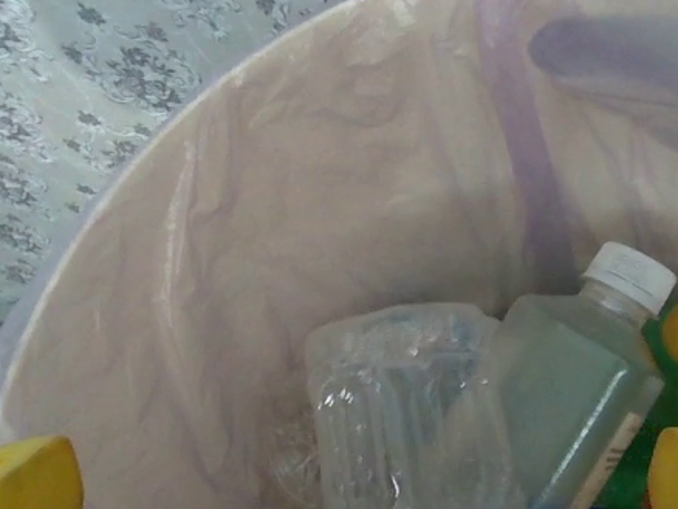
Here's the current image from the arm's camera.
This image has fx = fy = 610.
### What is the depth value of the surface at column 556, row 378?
21.3cm

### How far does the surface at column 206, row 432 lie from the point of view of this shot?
23.3cm

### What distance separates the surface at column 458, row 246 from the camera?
29.5cm

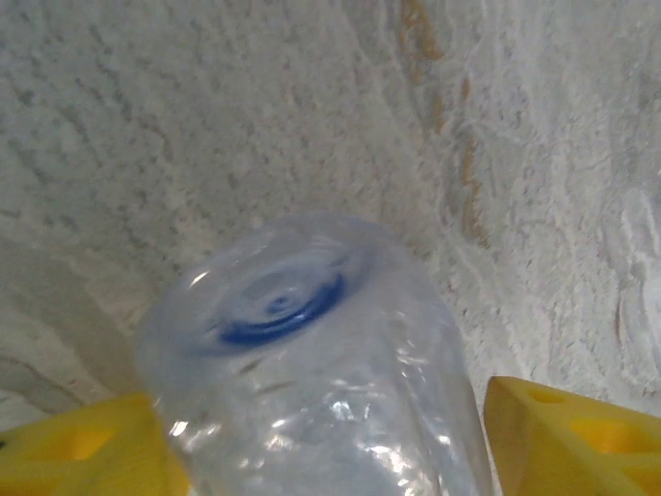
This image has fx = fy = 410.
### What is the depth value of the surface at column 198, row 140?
7.7cm

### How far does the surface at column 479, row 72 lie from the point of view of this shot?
9.7cm

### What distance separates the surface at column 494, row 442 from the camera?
8.7cm

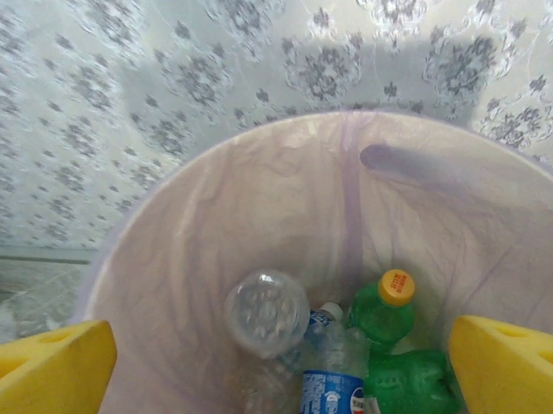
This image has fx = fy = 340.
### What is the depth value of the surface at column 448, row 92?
29.1cm

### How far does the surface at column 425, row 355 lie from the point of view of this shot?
32.6cm

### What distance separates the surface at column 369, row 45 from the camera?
27.1cm

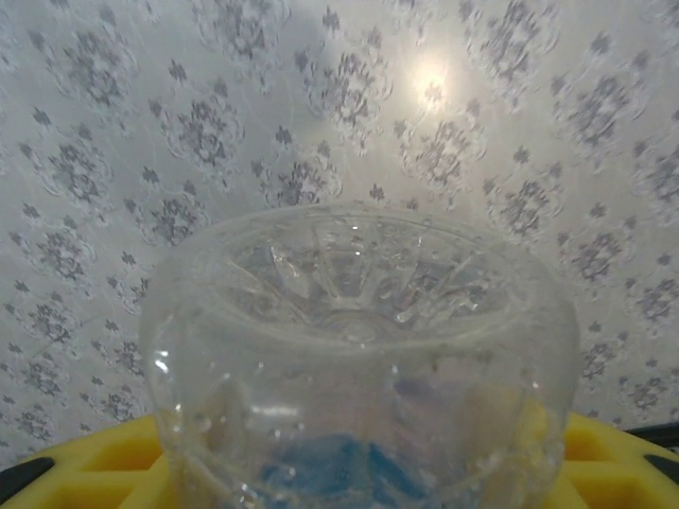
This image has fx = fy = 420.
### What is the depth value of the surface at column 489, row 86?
29.8cm

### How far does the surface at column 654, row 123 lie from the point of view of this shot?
30.7cm

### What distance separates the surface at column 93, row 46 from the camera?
29.1cm

